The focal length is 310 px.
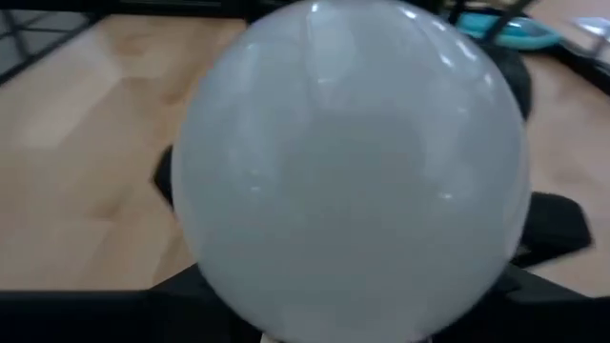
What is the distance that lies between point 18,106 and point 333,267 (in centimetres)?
42.1

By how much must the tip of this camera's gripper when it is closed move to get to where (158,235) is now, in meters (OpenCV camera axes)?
(-0.112, 0.025, 0.103)

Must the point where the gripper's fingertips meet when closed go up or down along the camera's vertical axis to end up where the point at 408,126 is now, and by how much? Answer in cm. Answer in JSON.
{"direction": "up", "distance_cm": 2.7}

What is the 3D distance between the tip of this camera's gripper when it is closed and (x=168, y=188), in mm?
75

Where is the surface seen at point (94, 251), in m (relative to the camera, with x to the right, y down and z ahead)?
(-0.139, 0.051, 0.201)

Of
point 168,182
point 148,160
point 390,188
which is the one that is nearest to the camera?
point 390,188

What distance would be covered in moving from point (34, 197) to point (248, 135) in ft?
0.862

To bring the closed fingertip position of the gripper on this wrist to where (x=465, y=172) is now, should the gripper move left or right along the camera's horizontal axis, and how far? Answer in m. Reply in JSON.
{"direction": "right", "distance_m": 0.018}

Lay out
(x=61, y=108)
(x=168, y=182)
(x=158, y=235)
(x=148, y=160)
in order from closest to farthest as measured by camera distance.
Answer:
(x=168, y=182) < (x=158, y=235) < (x=148, y=160) < (x=61, y=108)

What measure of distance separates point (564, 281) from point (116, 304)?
25.2cm

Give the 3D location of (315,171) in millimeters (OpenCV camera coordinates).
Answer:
(1, 0, 56)

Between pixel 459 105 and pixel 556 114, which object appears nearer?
pixel 459 105

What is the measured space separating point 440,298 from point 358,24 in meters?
0.054

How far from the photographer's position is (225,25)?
53.8 centimetres

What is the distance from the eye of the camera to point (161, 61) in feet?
1.379

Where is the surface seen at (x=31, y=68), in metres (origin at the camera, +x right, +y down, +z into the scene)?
(-0.351, -0.134, 0.392)

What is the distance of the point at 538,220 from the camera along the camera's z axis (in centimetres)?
12.5

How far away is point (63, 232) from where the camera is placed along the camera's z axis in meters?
0.211

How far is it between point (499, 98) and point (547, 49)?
564 mm

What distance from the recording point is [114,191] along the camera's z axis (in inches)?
9.50

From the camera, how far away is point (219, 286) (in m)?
0.060

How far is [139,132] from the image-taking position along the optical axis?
29.9cm

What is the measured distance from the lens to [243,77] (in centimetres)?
6.2

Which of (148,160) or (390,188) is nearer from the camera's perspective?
(390,188)

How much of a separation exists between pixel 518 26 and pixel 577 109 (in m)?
0.195

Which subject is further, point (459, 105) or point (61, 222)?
point (61, 222)

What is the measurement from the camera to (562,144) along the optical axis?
309 millimetres
